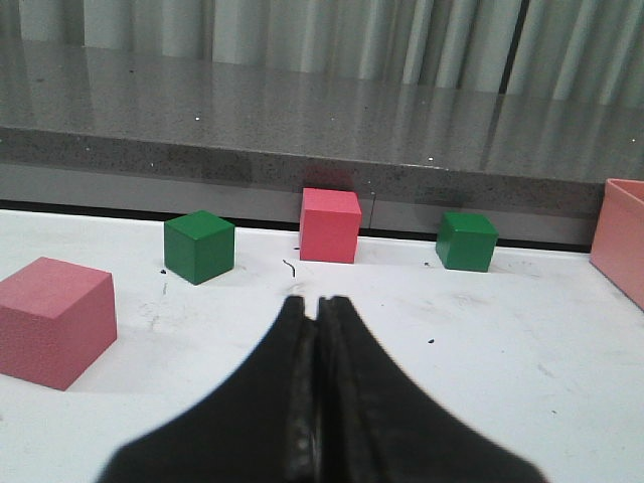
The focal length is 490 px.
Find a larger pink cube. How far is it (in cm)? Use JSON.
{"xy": [51, 318], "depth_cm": 30.6}
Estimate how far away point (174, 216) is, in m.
0.580
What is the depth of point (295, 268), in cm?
50.8
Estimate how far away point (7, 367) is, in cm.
33.1
